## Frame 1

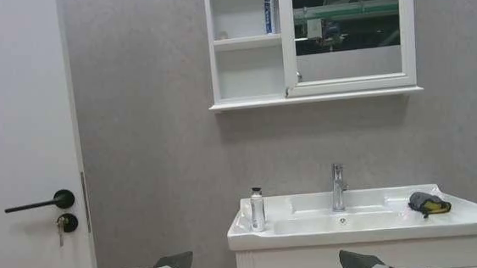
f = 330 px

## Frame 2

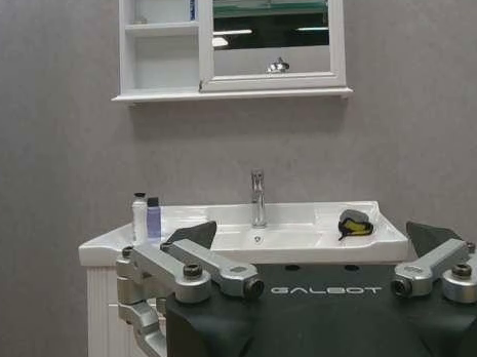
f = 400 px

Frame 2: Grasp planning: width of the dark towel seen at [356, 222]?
approximately 0.09 meters
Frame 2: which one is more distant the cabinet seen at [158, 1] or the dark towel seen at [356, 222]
the cabinet
